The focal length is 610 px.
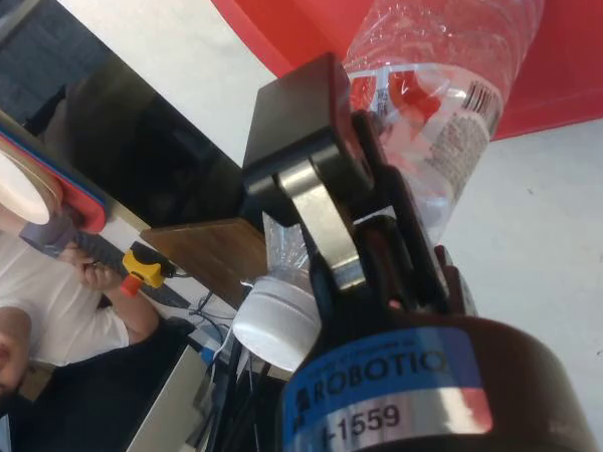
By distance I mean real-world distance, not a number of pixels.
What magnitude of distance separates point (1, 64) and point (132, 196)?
5.137ft

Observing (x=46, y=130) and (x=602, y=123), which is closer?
(x=602, y=123)

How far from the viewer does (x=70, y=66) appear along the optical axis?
2384 millimetres

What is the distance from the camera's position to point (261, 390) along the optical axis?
1229 mm

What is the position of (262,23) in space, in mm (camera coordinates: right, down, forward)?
(-25, -131, 398)

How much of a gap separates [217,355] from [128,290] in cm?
41.5

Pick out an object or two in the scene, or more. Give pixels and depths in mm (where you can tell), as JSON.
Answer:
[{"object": "person", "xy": [35, 313], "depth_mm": 1531}, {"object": "bottle", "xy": [448, 72]}]

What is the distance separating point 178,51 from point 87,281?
115.7 centimetres

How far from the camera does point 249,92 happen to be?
516 millimetres

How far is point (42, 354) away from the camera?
1546 millimetres

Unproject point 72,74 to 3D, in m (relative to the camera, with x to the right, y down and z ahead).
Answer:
(-0.899, -0.595, 2.430)

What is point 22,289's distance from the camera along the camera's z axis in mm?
1524

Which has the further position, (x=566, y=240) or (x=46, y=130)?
(x=46, y=130)

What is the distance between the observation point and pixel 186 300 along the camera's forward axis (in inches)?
59.23

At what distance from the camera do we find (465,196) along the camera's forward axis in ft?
1.612

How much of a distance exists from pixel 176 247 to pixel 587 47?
34.66 inches

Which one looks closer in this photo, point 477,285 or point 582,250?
point 582,250

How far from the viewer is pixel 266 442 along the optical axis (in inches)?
46.81
